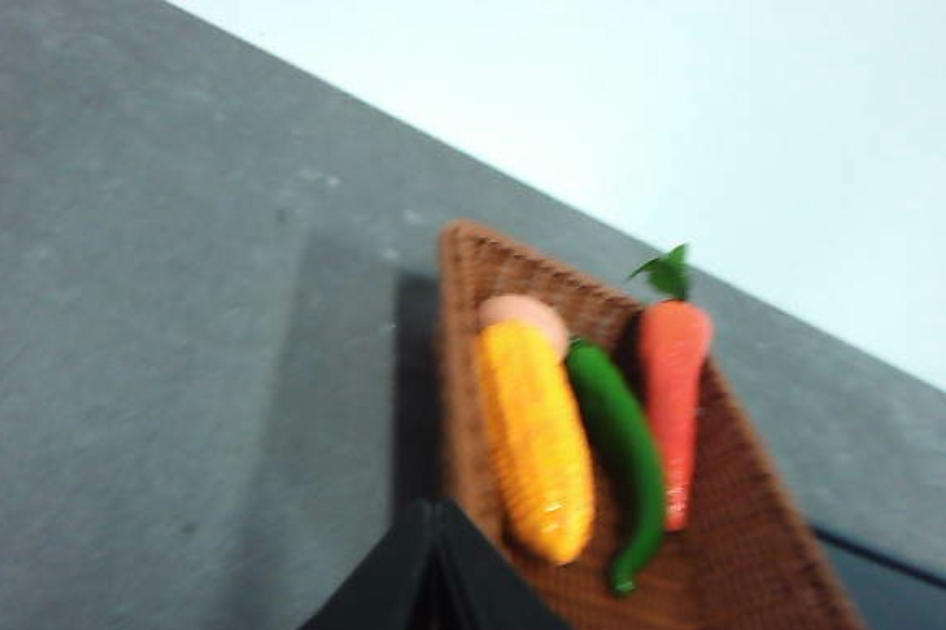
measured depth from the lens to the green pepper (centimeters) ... 41.0
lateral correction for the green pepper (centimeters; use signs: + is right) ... 9.7
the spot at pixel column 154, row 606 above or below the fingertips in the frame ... below
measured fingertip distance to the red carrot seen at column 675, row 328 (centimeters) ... 35.3
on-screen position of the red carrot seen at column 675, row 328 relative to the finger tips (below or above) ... above
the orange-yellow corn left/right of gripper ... right
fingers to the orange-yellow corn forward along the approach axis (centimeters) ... 18.5
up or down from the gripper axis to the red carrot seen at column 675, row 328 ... down
